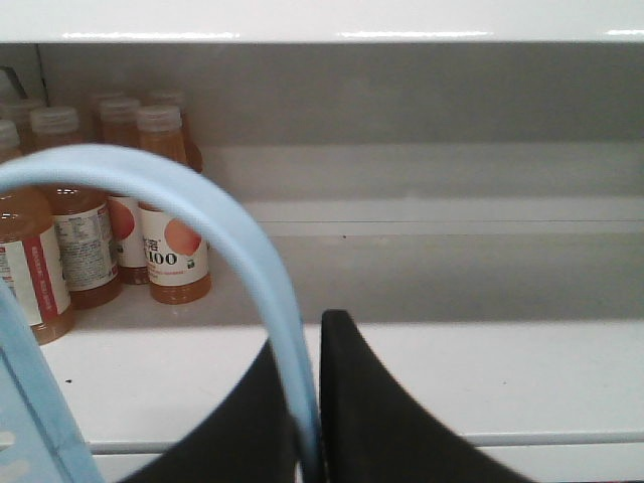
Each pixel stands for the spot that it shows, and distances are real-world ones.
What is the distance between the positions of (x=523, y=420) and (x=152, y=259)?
350 millimetres

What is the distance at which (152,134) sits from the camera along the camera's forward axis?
0.47 metres

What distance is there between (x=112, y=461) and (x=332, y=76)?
449mm

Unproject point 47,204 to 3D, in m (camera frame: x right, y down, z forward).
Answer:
(-0.231, -0.013, 0.440)

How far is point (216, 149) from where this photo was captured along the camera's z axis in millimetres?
632

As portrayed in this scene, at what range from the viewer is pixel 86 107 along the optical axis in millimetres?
592

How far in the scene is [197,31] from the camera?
0.770ft

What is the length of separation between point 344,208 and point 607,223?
354mm

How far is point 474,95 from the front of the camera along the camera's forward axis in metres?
0.60

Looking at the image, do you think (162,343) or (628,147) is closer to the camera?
(162,343)

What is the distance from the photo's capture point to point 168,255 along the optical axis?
0.48 m

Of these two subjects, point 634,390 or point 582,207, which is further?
point 582,207

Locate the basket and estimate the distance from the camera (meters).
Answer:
(216, 237), 0.088 meters

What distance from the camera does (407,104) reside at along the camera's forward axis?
608mm

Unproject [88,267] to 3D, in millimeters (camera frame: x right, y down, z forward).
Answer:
(-214, 46, 482)

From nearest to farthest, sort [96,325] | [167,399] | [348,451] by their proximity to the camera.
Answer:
[348,451] < [167,399] < [96,325]

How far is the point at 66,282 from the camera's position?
1.560 feet

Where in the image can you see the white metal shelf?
(454, 376)

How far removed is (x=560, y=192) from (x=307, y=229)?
1.115 feet
